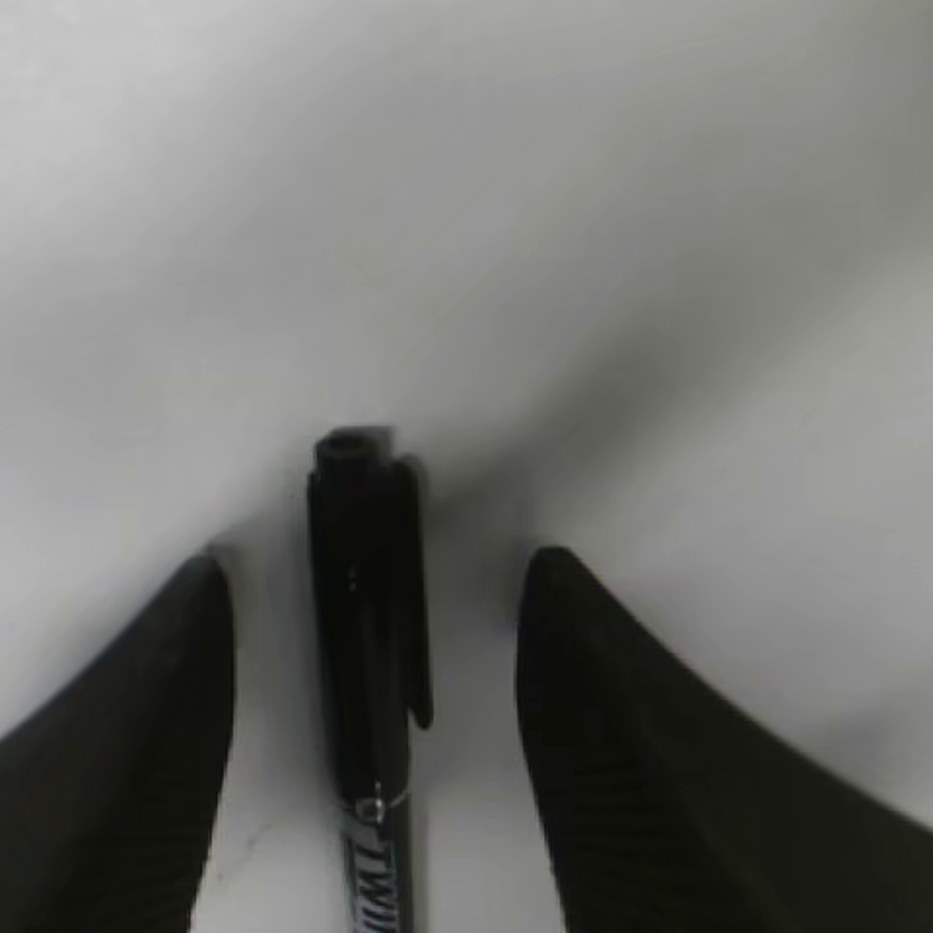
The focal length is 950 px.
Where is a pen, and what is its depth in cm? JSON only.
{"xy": [362, 490], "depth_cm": 11.0}
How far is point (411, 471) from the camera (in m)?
0.115
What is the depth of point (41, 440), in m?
0.113
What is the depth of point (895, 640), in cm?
12.8
